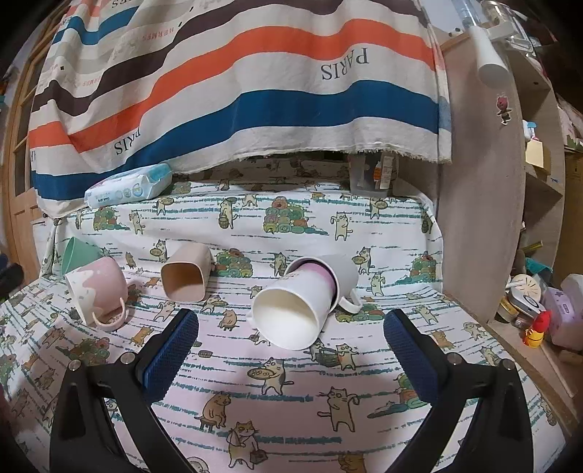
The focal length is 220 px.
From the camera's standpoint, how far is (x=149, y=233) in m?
0.380

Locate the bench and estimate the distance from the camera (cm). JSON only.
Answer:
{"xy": [291, 400], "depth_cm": 16.8}

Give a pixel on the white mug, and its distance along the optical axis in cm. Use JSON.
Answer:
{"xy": [305, 303], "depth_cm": 22.2}

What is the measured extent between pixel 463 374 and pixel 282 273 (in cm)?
37.8

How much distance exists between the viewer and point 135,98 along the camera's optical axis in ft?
1.159

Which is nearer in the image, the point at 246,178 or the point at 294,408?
the point at 294,408

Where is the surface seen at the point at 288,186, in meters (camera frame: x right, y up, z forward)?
(-0.007, 0.119, 0.444)

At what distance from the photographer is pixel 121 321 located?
0.239 meters

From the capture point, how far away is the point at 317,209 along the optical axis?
382mm

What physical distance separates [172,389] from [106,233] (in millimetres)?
388

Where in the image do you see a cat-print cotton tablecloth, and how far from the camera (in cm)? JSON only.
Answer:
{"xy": [291, 226], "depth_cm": 38.4}

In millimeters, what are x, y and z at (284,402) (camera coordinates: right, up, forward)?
(-7, -140, 165)

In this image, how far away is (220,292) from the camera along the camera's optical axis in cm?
35.4

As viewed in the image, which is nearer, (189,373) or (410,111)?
(189,373)

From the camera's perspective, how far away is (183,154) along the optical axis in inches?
15.83

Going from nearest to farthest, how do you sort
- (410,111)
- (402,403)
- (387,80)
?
(402,403) < (387,80) < (410,111)

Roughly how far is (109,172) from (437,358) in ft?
2.247

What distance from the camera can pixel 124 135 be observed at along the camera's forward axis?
393 millimetres

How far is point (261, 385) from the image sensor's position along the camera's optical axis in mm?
184

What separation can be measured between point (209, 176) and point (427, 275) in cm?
54.9
